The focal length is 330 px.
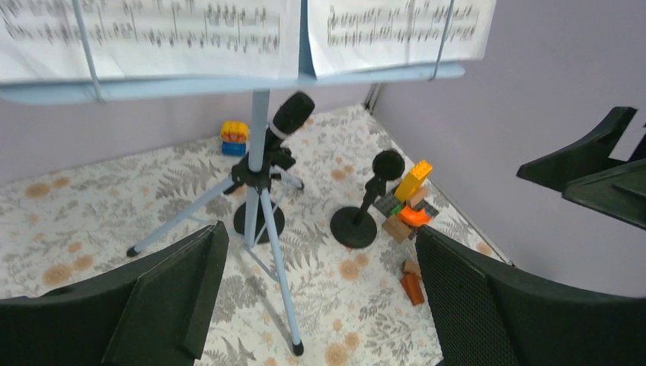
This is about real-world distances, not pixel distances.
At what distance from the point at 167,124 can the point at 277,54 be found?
580 millimetres

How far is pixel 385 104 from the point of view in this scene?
1069 mm

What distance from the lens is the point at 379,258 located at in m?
0.733

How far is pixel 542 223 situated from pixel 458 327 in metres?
0.831

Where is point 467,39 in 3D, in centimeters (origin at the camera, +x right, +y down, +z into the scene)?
(15.4, -15.9, 35.1)

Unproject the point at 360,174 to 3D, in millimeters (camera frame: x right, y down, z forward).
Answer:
(97, -31, 882)

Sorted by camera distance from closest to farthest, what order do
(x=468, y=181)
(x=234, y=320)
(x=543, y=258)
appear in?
(x=234, y=320) < (x=543, y=258) < (x=468, y=181)

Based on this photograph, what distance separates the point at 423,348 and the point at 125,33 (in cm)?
67.0

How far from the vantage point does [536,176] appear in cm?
33.9

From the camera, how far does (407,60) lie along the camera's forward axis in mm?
333

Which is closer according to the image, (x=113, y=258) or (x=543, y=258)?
(x=113, y=258)

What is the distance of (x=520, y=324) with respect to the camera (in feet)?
0.227

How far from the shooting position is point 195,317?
0.112 metres

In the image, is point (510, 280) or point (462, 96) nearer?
point (510, 280)

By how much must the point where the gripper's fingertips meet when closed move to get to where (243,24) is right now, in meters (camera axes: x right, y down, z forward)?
(-0.062, -0.146, 0.106)

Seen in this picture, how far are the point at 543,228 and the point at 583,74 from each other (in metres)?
0.354

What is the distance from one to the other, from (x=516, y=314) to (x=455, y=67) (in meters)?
0.334

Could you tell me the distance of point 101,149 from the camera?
707mm

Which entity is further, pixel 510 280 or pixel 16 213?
pixel 16 213

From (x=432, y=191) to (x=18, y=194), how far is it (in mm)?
942

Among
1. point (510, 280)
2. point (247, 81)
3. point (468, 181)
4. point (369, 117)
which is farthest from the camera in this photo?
point (369, 117)

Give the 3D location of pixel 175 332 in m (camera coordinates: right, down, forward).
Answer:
(-0.045, 0.044, 0.098)

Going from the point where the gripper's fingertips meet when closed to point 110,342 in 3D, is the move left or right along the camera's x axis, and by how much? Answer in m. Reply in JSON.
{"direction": "left", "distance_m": 0.043}

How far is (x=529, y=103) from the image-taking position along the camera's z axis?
72.2 centimetres

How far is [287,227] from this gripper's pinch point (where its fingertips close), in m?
0.592

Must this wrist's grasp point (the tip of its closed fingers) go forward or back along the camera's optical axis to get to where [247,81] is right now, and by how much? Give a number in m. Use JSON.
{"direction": "forward", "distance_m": 0.121}

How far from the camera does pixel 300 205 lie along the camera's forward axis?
2.542ft
